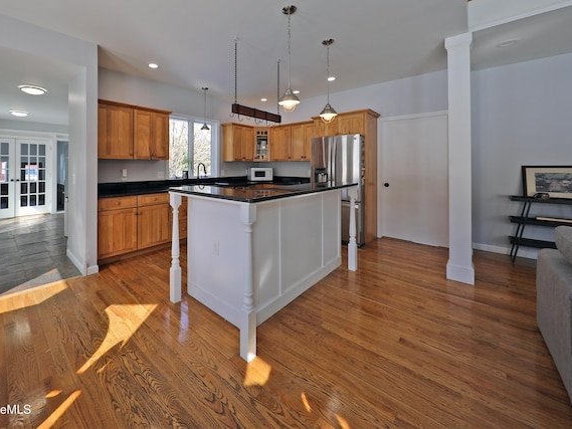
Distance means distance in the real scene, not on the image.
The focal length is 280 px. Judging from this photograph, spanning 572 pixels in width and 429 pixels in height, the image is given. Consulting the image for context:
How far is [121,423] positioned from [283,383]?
0.87m

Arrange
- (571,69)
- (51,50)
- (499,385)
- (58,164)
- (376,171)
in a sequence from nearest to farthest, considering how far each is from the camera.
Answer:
(499,385)
(51,50)
(571,69)
(376,171)
(58,164)

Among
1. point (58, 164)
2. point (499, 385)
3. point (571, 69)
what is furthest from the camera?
point (58, 164)

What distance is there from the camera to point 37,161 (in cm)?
724

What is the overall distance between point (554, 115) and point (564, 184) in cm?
91

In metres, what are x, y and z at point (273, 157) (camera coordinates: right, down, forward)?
(-0.28, -1.26, 6.13)

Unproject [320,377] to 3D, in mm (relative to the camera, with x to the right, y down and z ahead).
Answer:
(208, 1009, 1733)

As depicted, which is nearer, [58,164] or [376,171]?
[376,171]

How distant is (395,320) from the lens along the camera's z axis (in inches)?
94.0

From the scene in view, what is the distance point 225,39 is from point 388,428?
3799mm

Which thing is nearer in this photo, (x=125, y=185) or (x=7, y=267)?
(x=7, y=267)

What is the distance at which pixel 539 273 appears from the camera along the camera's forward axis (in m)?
2.16

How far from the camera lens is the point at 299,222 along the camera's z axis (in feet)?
9.00

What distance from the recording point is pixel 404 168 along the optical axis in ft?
16.2

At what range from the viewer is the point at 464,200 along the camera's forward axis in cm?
316

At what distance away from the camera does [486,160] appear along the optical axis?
422cm

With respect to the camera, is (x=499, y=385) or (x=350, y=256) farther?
(x=350, y=256)

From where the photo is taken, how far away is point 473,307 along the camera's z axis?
2.62 metres

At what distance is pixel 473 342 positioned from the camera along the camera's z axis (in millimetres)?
2107

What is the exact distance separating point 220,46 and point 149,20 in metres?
0.85

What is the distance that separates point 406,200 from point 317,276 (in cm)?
272

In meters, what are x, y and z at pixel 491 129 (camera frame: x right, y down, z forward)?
(2.97, -1.24, 4.15)

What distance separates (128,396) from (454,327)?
2.39 m
